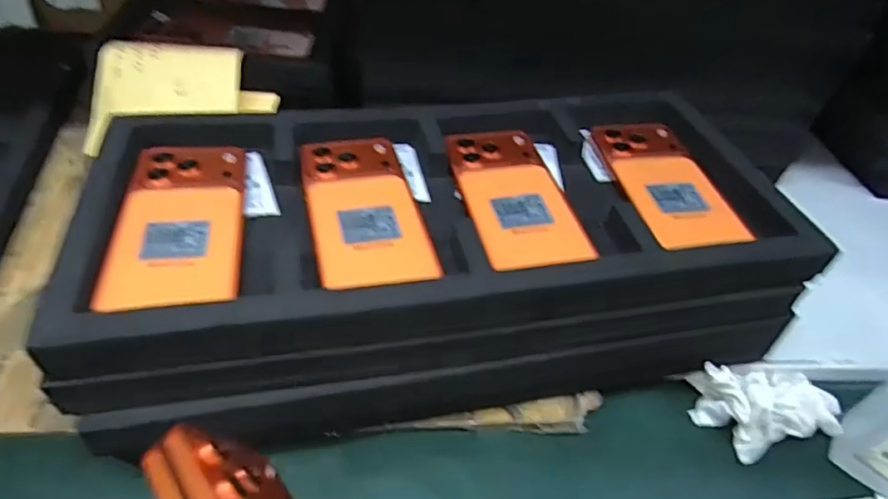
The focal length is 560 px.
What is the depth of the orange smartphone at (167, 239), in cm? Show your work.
Edge pixels: (167, 146), (167, 306)
Physical span across the line of sight ≈ 10.5 cm
Span in pixels = 306 - 146 = 160 px
Distance = focal length · physical span / span in pixels = 560 · 10.5 / 160 = 36.8 cm
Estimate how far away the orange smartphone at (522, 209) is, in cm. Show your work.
Edge pixels: (445, 138), (598, 256)
Physical span across the line of sight ≈ 14.4 cm
Span in pixels = √((598 - 445)² + (256 - 138)²) = 193 px
Distance = focal length · physical span / span in pixels = 560 · 14.4 / 193 = 41.8 cm
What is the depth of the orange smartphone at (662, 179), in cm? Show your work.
Edge pixels: (591, 129), (755, 240)
Physical span across the line of sight ≈ 15.5 cm
Span in pixels = √((755 - 591)² + (240 - 129)²) = 198 px
Distance = focal length · physical span / span in pixels = 560 · 15.5 / 198 = 43.8 cm
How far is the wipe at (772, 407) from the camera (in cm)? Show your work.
Edge pixels: (687, 410), (842, 427)
Physical span across the line of sight ≈ 12.2 cm
Span in pixels = √((842 - 687)² + (427 - 410)²) = 156 px
Distance = focal length · physical span / span in pixels = 560 · 12.2 / 156 = 43.8 cm
